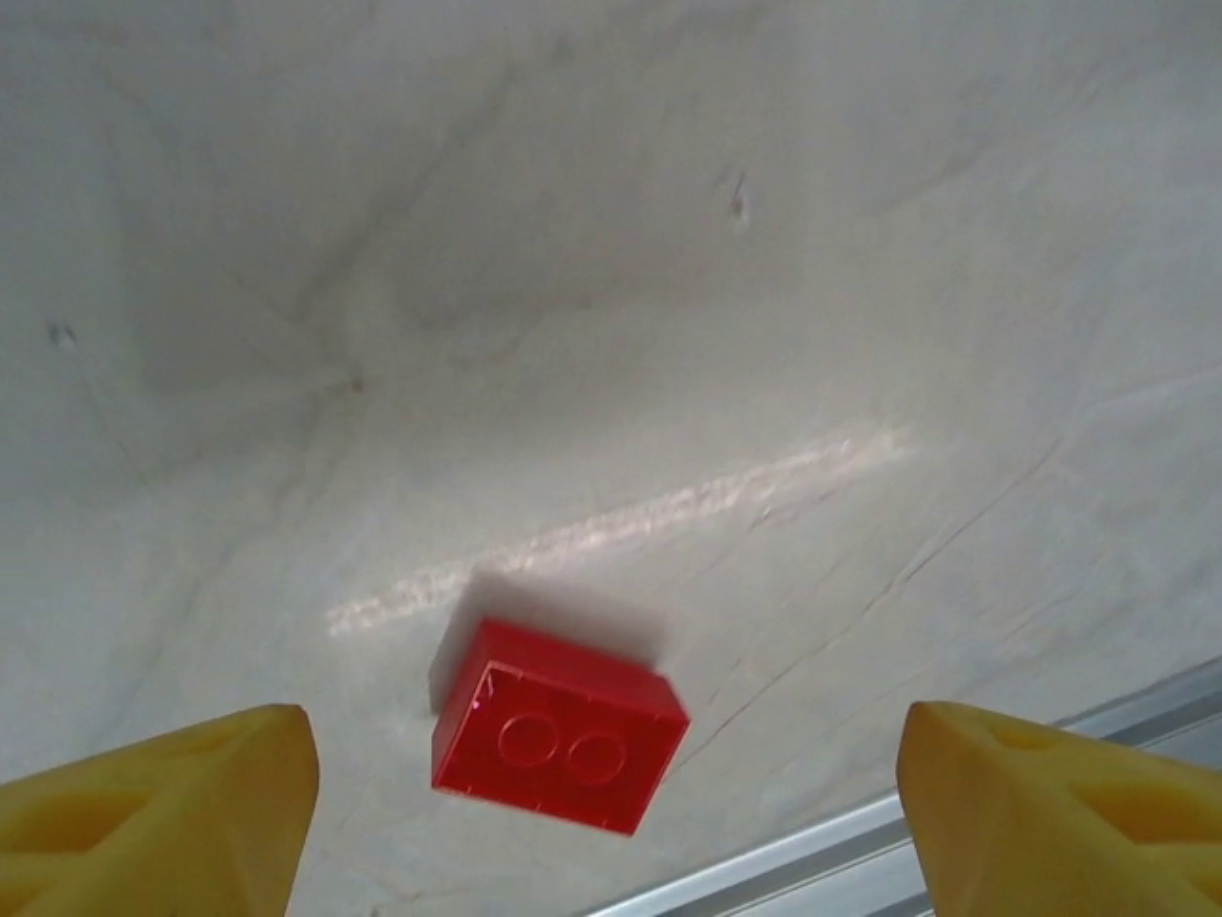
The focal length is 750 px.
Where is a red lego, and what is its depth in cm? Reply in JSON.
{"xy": [554, 726], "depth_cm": 15.8}
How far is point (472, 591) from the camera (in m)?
0.170
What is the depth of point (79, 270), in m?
0.139
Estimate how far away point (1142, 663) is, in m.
0.218
